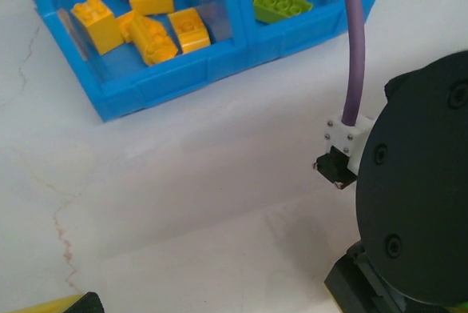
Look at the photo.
Would choosing the orange-yellow brick @ (96, 18) be an error if the request was for whichever of the orange-yellow brick @ (96, 18) and the lime-green rectangular plastic brick @ (269, 11) is further right in the image?
A: yes
B: no
A

Scanning the picture right to left like Arabic text, which would you reach first, the lime-green rectangular plastic brick @ (269, 11) or the orange-yellow brick @ (96, 18)?
A: the orange-yellow brick
B: the lime-green rectangular plastic brick
B

